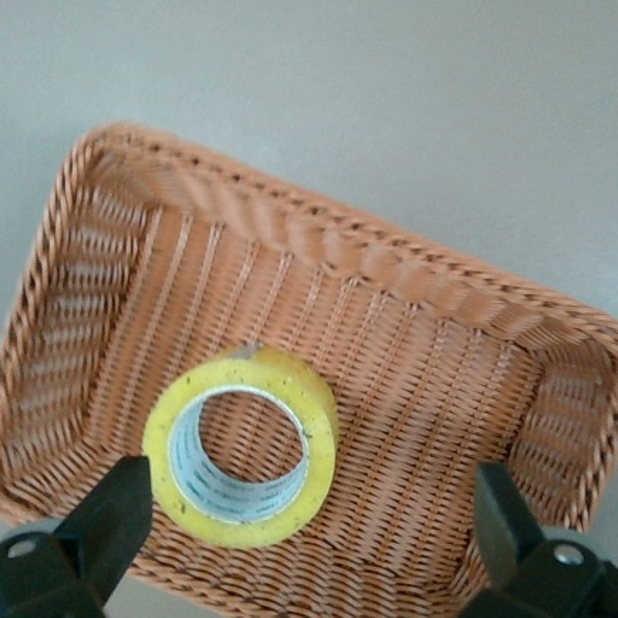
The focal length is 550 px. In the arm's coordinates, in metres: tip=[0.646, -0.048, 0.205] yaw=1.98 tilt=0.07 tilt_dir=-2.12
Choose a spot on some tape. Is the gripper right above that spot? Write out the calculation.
Tape: pixel (228, 512)
Going straight down, the gripper lands at: (346, 369)
Gap right in the image ≈ -0.070 m
Gap up in the image ≈ -0.079 m
Image right, in the arm's axes = (cos(yaw), sin(yaw)) = (cos(1.98), sin(1.98)) = (-0.398, 0.917)
Image up, in the arm's axes = (-sin(yaw), cos(yaw)) = (-0.917, -0.398)
Move = gap right × image right + gap up × image up = -0.070 × (-0.398, 0.917) + (-0.079) × (-0.917, -0.398) = (0.100, -0.033) m
Target = tip + move = (0.646, -0.048) + (0.100, -0.033) = (0.746, -0.081) m
Distance to move = √(0.100² + (-0.033)²) = 0.105 m
Lined up (within 0.02 m)? 0.105 ≥ 0.02, so no
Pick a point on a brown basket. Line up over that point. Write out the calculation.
Brown basket: pixel (175, 256)
Going straight down, the gripper lands at: (346, 369)
Gap right in the image ≈ -0.111 m
Gap up in the image ≈ 0.075 m
Image right, in the arm's axes = (cos(yaw), sin(yaw)) = (cos(1.98), sin(1.98)) = (-0.398, 0.917)
Image up, in the arm's axes = (-sin(yaw), cos(yaw)) = (-0.917, -0.398)
Move = gap right × image right + gap up × image up = -0.111 × (-0.398, 0.917) + 0.075 × (-0.917, -0.398) = (-0.025, -0.132) m
Target = tip + move = (0.646, -0.048) + (-0.025, -0.132) = (0.621, -0.180) m
Distance to move = √((-0.025)² + (-0.132)²) = 0.134 m
Lined up to begin with (within 0.02 m)? 0.134 ≥ 0.02, so no
